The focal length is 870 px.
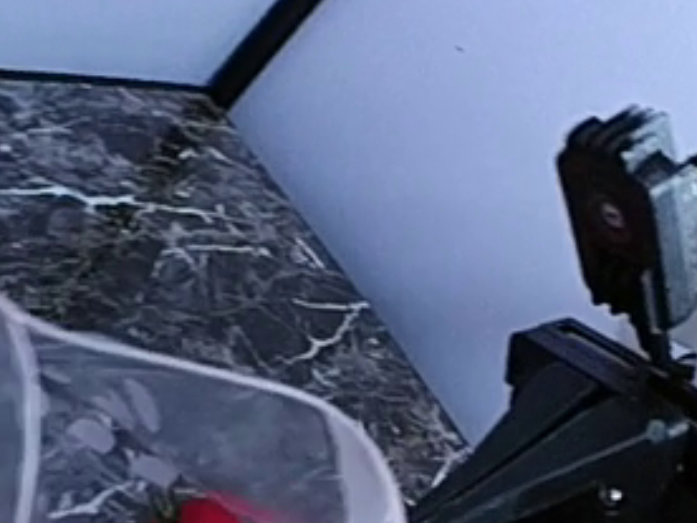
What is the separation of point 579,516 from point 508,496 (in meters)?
0.030

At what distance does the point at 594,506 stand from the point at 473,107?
69.0cm

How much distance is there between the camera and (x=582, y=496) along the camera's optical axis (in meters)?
0.231

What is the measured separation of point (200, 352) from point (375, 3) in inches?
18.77

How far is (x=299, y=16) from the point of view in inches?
37.64

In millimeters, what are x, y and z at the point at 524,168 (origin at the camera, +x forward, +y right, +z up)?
(860, 177, 94)

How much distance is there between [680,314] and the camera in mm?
221

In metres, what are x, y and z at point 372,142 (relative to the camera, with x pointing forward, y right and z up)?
(0.937, 0.027, 0.128)

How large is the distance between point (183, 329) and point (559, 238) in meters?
0.400

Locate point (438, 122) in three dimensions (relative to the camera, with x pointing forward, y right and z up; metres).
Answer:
(0.900, 0.095, 0.145)

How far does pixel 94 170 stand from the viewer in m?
0.695

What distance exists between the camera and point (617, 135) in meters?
0.207

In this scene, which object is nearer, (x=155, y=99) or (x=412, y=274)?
(x=155, y=99)

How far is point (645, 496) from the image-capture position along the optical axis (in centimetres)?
22.9

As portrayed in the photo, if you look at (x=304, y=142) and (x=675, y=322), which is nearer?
(x=675, y=322)

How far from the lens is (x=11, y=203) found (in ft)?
1.943

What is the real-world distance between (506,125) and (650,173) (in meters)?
0.679

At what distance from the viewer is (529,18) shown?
845 millimetres

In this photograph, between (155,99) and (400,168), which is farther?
(400,168)

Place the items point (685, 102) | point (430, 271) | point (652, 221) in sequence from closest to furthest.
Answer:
point (652, 221) → point (685, 102) → point (430, 271)

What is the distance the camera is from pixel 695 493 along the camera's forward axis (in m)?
0.228

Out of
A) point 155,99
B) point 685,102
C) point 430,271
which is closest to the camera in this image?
point 685,102

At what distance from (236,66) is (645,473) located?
834 millimetres
